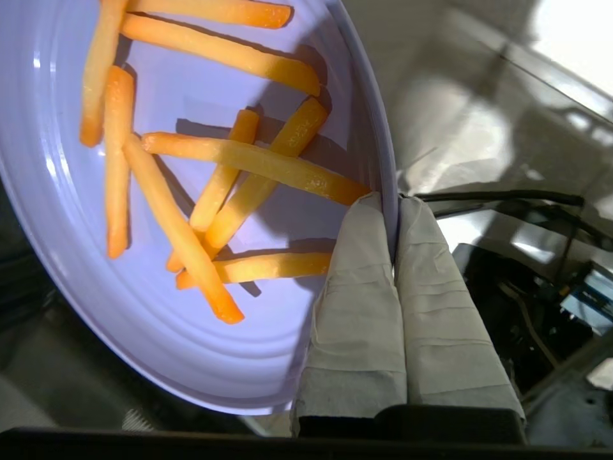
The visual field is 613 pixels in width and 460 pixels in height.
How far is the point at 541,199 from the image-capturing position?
2.686 ft

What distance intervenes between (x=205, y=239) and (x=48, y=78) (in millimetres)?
109

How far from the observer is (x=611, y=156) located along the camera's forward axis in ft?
2.743

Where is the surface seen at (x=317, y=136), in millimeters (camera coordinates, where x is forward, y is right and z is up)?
(147, 4, 33)

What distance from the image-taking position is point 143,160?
0.182m

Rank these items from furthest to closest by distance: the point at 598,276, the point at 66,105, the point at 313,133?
the point at 598,276 > the point at 66,105 > the point at 313,133

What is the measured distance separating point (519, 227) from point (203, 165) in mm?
774

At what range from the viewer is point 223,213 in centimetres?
16.9

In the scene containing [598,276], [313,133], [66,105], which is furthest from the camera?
[598,276]

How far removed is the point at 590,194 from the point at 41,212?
3.357ft

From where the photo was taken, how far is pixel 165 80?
0.177 meters

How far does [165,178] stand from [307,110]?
8.0 centimetres

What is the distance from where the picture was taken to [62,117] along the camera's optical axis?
0.206 meters

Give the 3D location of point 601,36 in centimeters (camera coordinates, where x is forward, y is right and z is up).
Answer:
(20.7, 16.0, 10.5)

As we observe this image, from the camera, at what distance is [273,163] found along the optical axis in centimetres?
14.5

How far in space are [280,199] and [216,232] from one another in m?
0.031

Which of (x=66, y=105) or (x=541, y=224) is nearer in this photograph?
(x=66, y=105)

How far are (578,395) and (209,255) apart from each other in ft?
0.991

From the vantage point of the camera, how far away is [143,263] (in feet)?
0.667

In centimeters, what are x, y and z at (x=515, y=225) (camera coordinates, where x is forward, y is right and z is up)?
(79.3, 42.1, 1.0)

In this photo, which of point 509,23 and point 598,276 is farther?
point 598,276

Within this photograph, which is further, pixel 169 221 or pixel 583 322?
pixel 583 322

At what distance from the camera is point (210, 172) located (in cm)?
17.7
